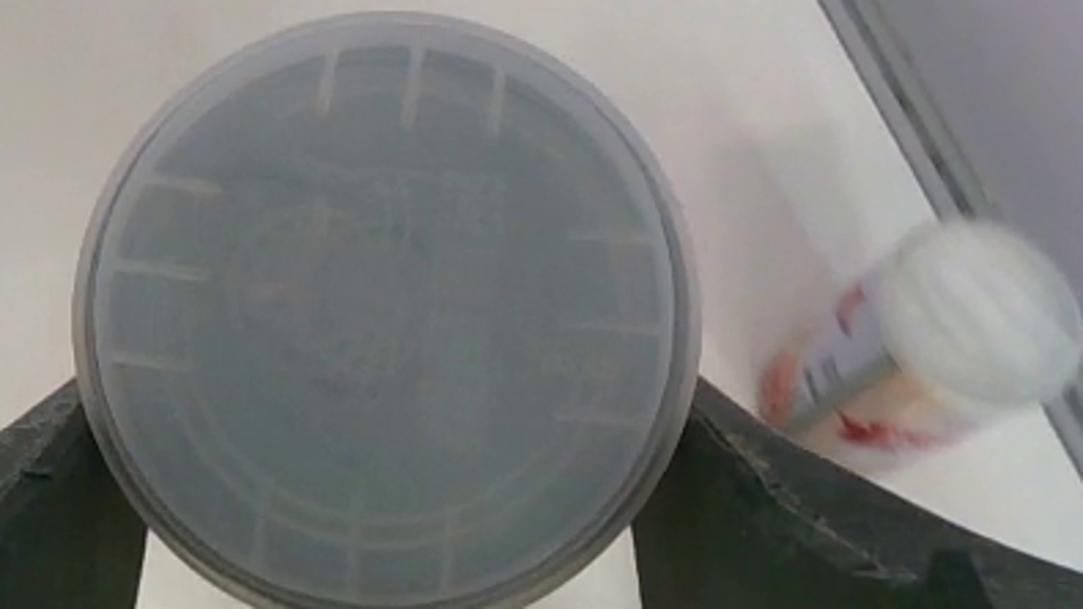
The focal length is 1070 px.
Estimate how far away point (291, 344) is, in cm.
11.2
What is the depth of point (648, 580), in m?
0.134
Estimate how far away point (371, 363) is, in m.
0.112
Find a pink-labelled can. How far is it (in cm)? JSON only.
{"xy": [960, 333], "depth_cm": 34.1}
